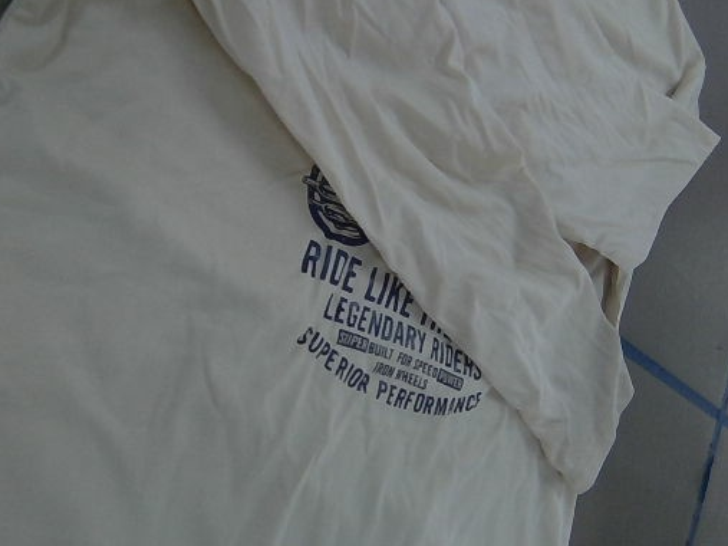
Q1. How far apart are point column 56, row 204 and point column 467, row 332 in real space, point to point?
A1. Around 21.4 cm, point to point.

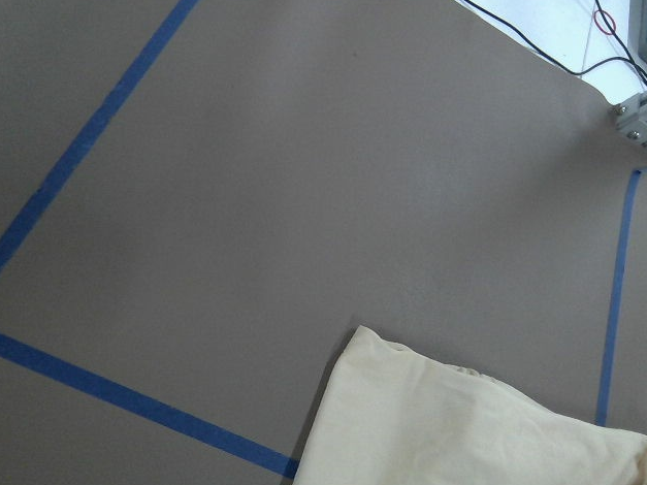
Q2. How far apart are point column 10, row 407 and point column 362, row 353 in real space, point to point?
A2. Around 18.9 cm, point to point.

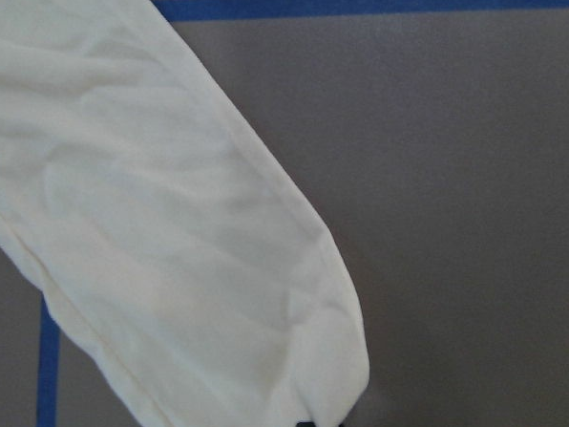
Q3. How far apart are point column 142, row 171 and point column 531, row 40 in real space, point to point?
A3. Around 16.4 cm, point to point.

